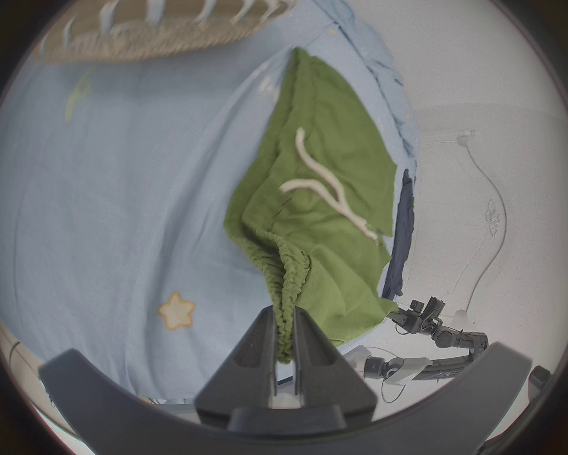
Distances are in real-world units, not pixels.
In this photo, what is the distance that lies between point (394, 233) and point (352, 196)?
17.47 inches

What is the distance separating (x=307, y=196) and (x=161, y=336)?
7.83 inches

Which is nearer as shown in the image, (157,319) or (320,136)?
(157,319)

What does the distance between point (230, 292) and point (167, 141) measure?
142mm

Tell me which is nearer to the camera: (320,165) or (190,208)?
(190,208)

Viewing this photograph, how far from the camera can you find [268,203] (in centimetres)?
13.7

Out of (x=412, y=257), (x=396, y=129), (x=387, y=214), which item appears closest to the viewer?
(x=387, y=214)

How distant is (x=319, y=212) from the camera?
17.6 cm

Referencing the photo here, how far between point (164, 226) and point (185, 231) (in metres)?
0.017

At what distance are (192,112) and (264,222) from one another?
0.376 feet

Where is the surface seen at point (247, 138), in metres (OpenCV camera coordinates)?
(-0.035, -0.085, 0.131)

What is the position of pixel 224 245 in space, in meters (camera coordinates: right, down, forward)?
(-0.053, 0.015, 0.131)

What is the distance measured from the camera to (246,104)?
4.83 inches

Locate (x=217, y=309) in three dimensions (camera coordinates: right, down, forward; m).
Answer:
(-0.064, 0.080, 0.131)

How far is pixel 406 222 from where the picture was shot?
26.34 inches

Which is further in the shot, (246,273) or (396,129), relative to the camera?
(396,129)

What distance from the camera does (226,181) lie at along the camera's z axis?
12.5 centimetres

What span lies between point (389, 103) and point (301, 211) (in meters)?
0.709

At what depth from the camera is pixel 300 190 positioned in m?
0.154

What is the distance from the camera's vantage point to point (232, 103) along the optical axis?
11.4 centimetres

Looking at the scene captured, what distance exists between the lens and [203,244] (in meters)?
0.120

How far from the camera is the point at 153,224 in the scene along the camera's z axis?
0.092 metres

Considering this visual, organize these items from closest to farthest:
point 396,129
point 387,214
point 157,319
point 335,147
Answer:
1. point 157,319
2. point 335,147
3. point 387,214
4. point 396,129
